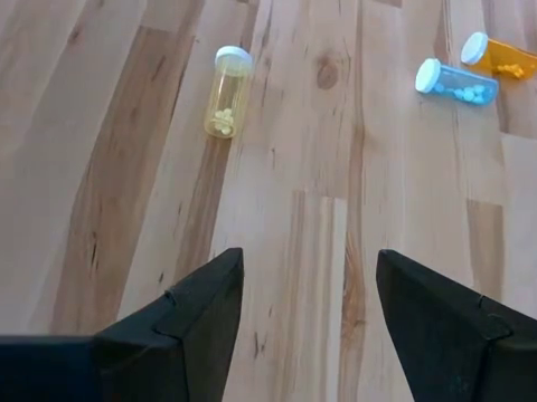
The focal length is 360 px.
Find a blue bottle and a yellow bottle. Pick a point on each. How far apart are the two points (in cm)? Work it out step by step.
Blue bottle: pixel (442, 79), depth ≈ 29.1 cm
Yellow bottle: pixel (226, 104), depth ≈ 26.7 cm
Offset in the image plane ≈ 17.2 cm
Depth offset = 29.1 - 26.7 = 2.4 cm
Distance = √(offset in the image plane² + depth offset²) = √(17.2² + 2.4²) = 17.4 cm
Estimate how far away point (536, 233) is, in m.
0.28
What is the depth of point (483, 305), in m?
0.07
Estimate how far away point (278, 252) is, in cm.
23.5
